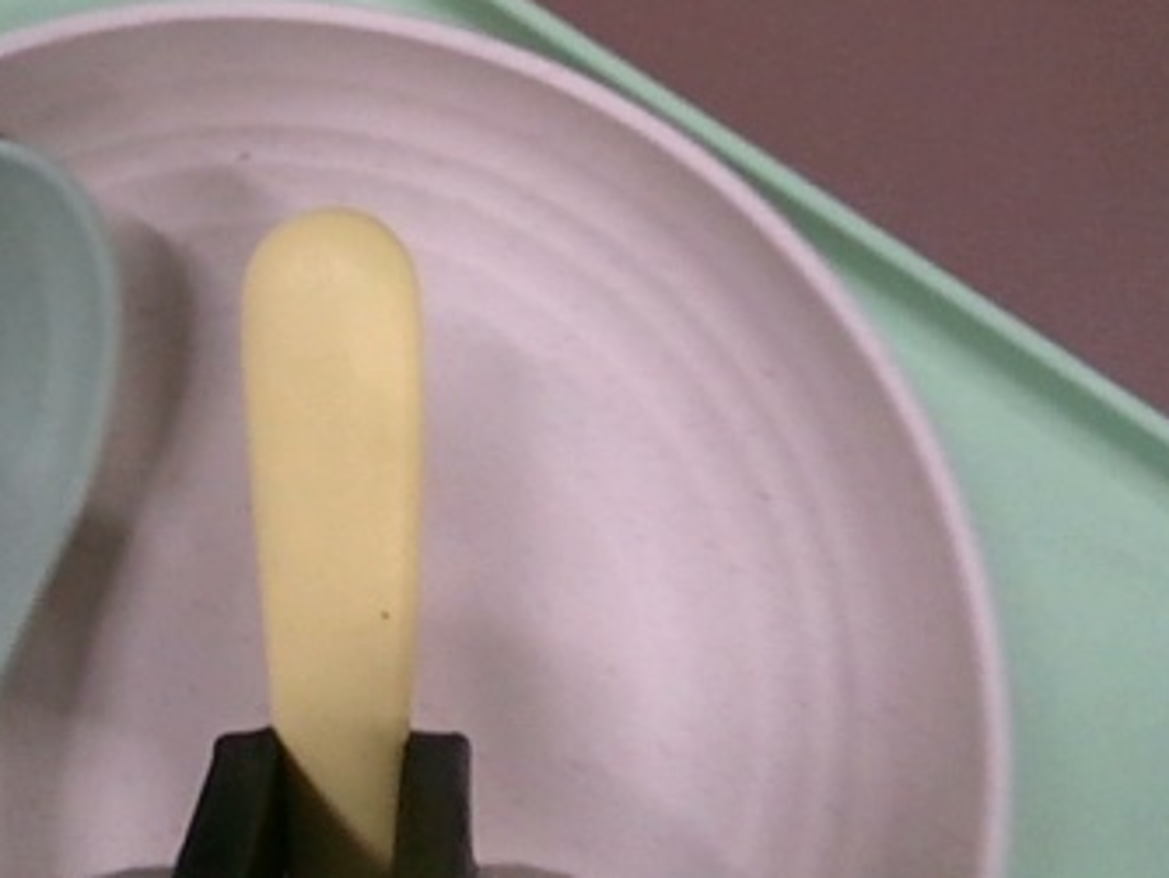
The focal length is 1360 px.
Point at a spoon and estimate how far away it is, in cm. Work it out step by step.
Pixel: (334, 320)
Opposite edges: (271, 683), (411, 677)
Apparent size = √((411 - 271)² + (683 - 677)²) = 140 px
Real size ≈ 1.5 cm
Depth = focal length × real size / apparent size = 1360 × 1.5 / 140 = 14.6 cm
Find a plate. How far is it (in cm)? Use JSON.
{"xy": [715, 645], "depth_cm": 19.8}
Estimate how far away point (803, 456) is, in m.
0.20
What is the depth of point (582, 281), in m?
0.20
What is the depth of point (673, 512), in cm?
19.9
